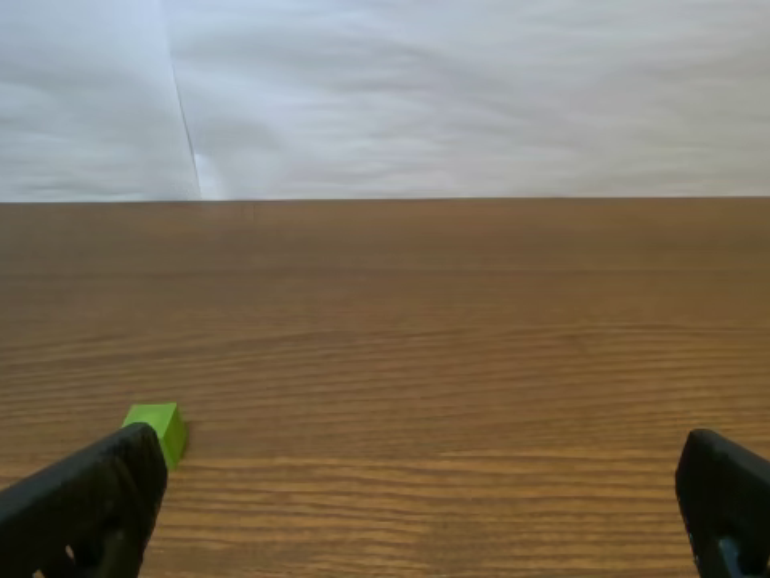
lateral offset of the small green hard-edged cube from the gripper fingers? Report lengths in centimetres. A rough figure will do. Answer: left by 14 cm
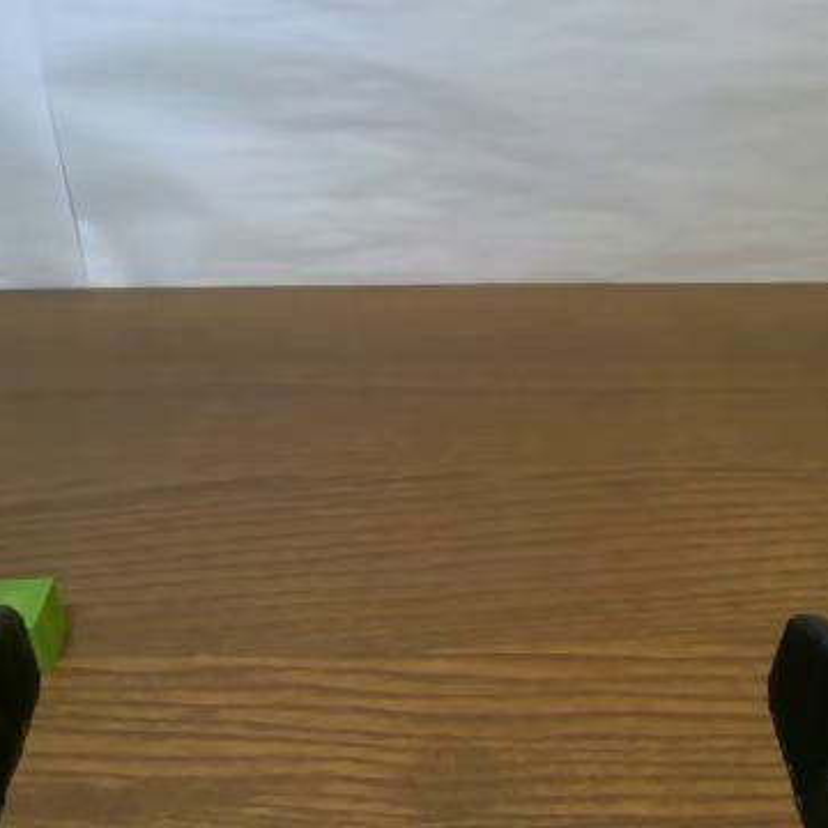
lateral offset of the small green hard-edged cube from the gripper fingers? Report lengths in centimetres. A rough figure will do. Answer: left by 14 cm
